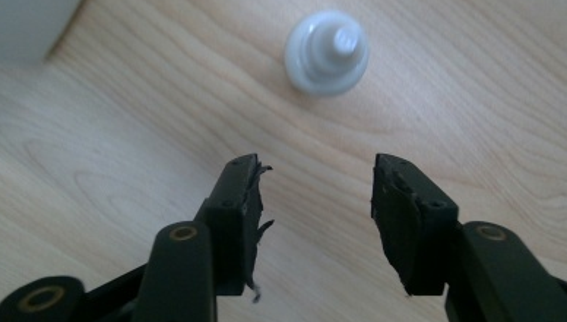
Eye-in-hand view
**Distance between the surface at <306, 125> and the surface at <485, 242> please
(A) 0.070 meters (B) 0.113 meters**
(B)

**Who is nearer to the camera, the surface at <123, 248> or the surface at <485, 242>?
(A) the surface at <123, 248> (B) the surface at <485, 242>**
(B)

**Does the surface at <67, 38> fall at a range of less than 0.4 meters from the camera?
(A) No (B) Yes**
(B)

**What's the z-distance of the surface at <520, 24> from the camera?
(A) 0.100 meters (B) 0.154 meters (C) 0.064 meters (D) 0.238 meters**
(B)

**Depth estimate for the surface at <295, 6>, please.
(A) 0.246 meters (B) 0.154 meters**
(B)

**Could you estimate how far the surface at <306, 125> is from the camera?
(A) 0.167 meters (B) 0.717 meters (C) 0.441 meters (D) 0.271 meters**
(A)

